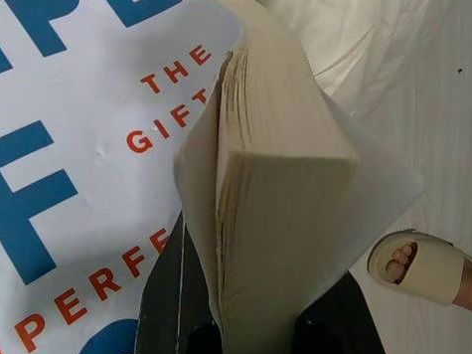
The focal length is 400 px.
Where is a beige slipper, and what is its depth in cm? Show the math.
Position in the image: (431, 277)
Endpoints: (420, 295), (438, 237)
Apparent size = √((438 − 420)² + (295 − 237)²) = 61 px
Physical size ≈ 10.6 cm
Distance = focal length × physical size / apparent size = 400 × 10.6 / 61 = 69.5 cm
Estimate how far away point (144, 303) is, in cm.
6.4
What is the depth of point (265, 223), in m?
0.057
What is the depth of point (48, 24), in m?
0.129
